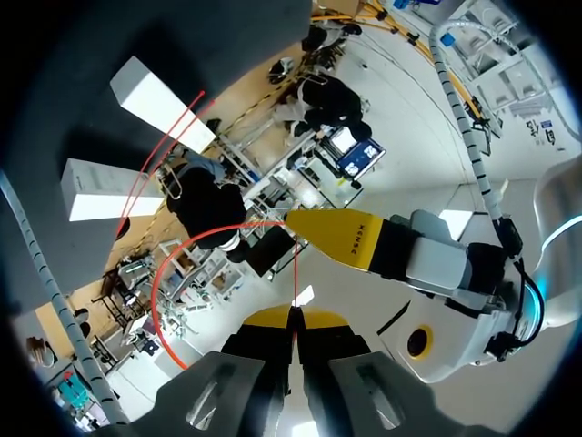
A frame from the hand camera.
Of the two, pixel x=413, y=269 and pixel x=239, y=148, which one is farther back? -> I'd go with pixel x=239, y=148.
Camera-wise, pixel x=141, y=252 or pixel x=334, y=300, which is closer? -> Pixel x=141, y=252 is nearer the lens.
Work out whether pixel x=377, y=195 or pixel x=276, y=154 is the more distant one. -> Pixel x=377, y=195 is further.
Depth estimate for pixel x=164, y=88, please. No need to be exact. -> About 0.2 m.
